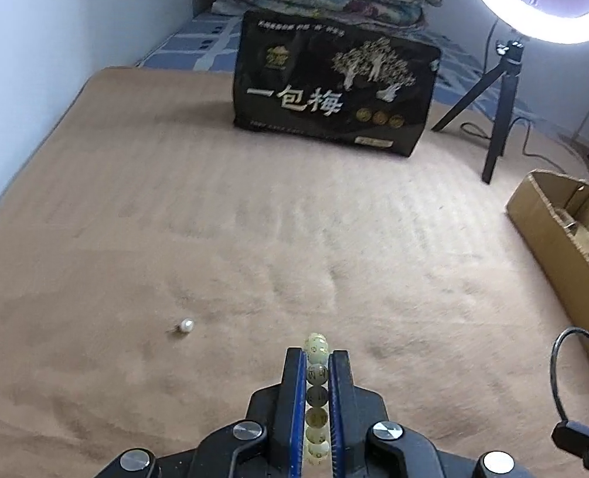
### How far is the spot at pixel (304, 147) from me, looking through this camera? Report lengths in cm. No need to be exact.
42 cm.

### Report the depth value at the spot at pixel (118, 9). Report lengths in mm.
494 mm.

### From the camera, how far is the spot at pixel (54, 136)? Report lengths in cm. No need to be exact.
38 cm.

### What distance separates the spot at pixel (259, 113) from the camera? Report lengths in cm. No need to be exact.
41 cm.

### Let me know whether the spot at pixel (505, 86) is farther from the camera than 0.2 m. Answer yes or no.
Yes.

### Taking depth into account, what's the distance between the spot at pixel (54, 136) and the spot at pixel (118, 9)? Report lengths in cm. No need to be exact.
30 cm.

